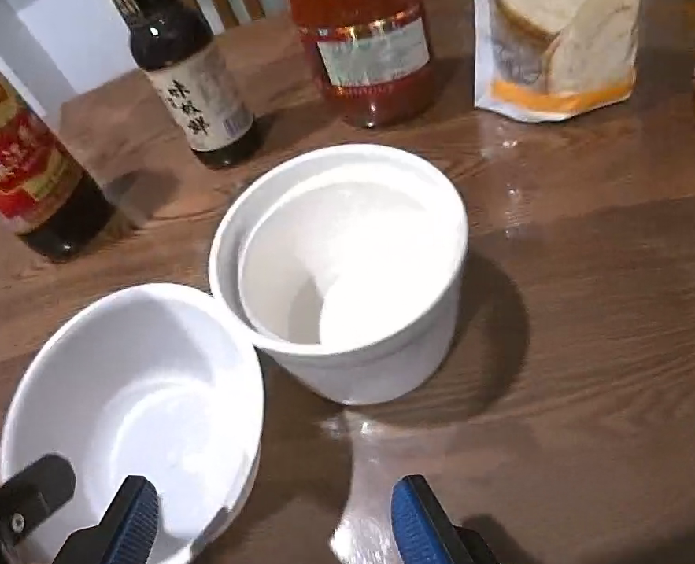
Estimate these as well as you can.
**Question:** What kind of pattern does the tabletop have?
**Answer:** The tabletop has a brown wood-grain pattern.

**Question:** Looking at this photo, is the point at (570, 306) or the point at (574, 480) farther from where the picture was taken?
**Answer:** The point at (570, 306).

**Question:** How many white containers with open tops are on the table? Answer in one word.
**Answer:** Two

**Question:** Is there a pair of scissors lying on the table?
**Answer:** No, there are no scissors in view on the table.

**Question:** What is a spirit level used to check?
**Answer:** Whether a surface is level

